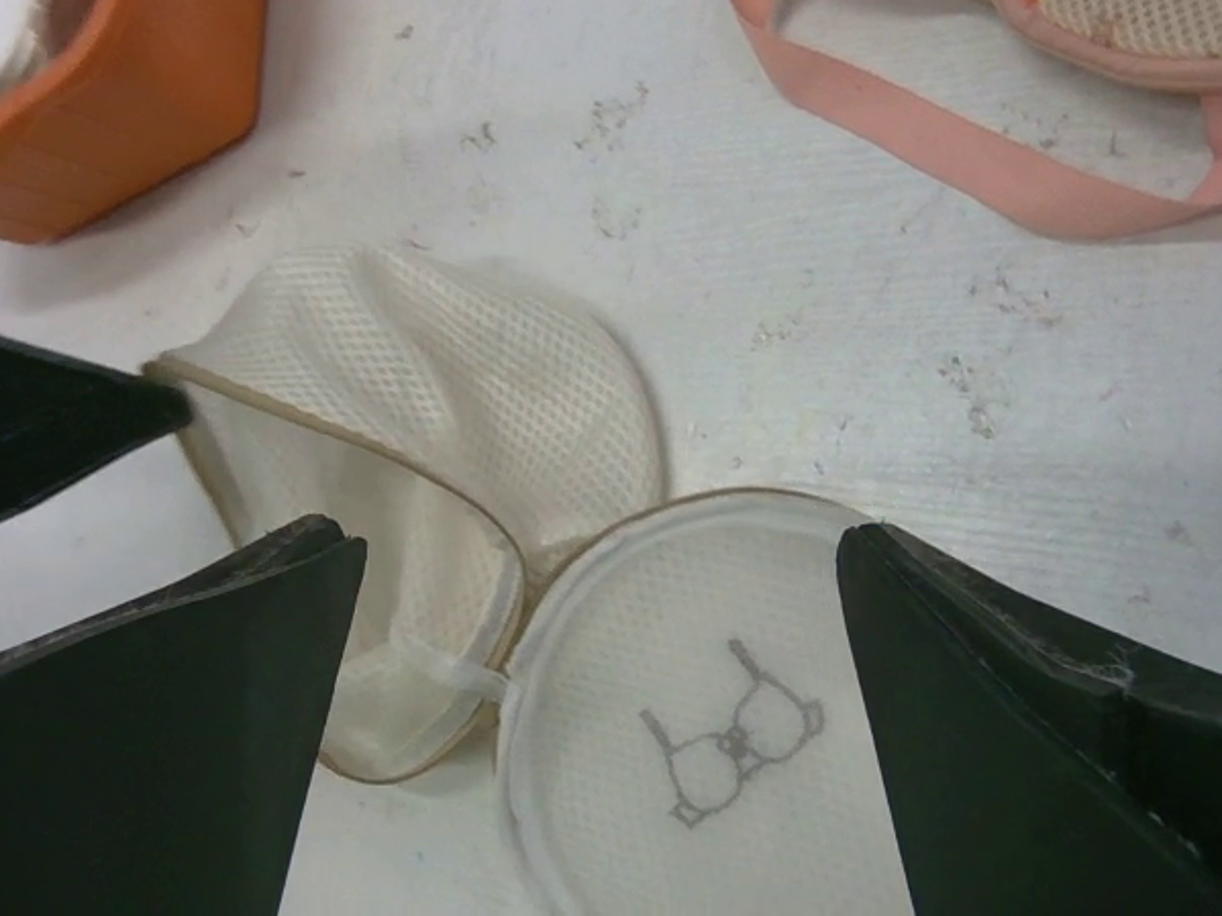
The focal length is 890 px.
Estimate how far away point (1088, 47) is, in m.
0.251
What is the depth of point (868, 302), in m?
0.295
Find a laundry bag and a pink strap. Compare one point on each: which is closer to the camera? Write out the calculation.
Laundry bag: at (423, 400), depth: about 30.6 cm
Pink strap: at (1059, 200), depth: about 26.5 cm
Compare the depths: 26.5 < 30.6
Answer: pink strap
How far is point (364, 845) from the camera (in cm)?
33.9
